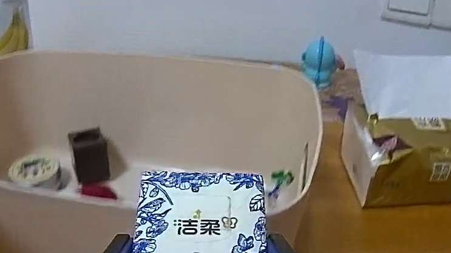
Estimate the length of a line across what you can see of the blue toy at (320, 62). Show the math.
Real size ≈ 5.2 cm
Opposite edges: (306, 48), (332, 74)
Size in pixels = √((332 − 306)² + (74 − 48)²) = 37 px
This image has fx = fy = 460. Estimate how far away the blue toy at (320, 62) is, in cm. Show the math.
Distance from the camera = focal length × real size ÷ size in pixels = 460 × 5.2 ÷ 37 = 64.6 cm
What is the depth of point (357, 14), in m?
0.67
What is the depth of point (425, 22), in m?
0.65
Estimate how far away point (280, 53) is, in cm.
72.4
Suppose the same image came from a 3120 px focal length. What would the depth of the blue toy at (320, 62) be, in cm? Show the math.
Distance from the camera = focal length × real size ÷ size in pixels = 3120 × 5.2 ÷ 37 = 438.5 cm
